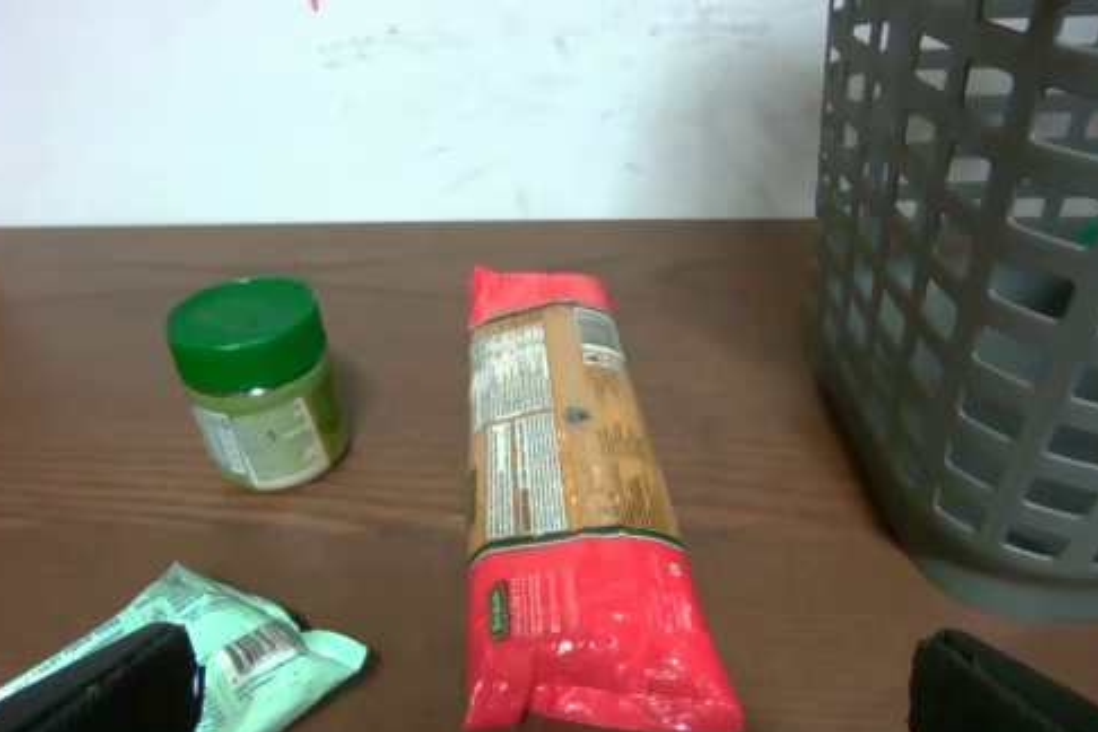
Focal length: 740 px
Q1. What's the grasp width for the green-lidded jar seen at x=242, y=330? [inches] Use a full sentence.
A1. The green-lidded jar seen at x=242, y=330 is approximately 2.4 inches in width.

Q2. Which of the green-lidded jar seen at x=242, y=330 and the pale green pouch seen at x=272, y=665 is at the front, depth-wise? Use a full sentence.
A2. Comparing the green-lidded jar seen at x=242, y=330 with the pale green pouch seen at x=272, y=665, the nearer to the camera is the pale green pouch.

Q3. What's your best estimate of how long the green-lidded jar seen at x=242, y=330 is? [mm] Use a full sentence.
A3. The estimated length of the green-lidded jar seen at x=242, y=330 is 99 millimeters.

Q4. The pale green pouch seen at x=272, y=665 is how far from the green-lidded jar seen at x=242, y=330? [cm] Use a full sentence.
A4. The vector from the green-lidded jar seen at x=242, y=330 to the pale green pouch seen at x=272, y=665 has a length of 14.6 centimeters.

